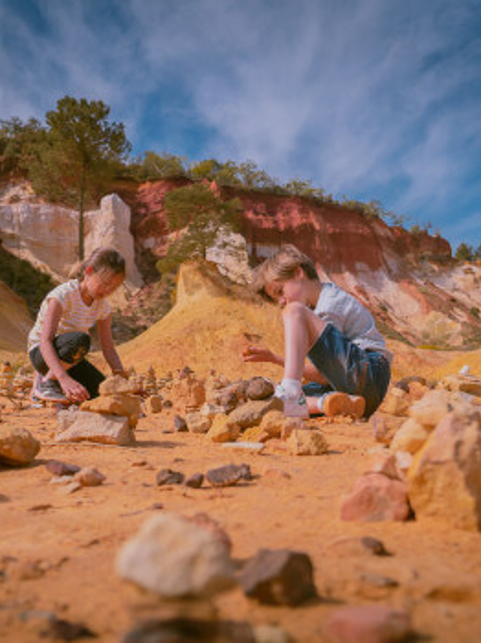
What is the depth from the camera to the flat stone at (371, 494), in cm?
151.7
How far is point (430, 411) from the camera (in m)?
1.666
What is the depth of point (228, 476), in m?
2.055
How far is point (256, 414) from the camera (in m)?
3.270
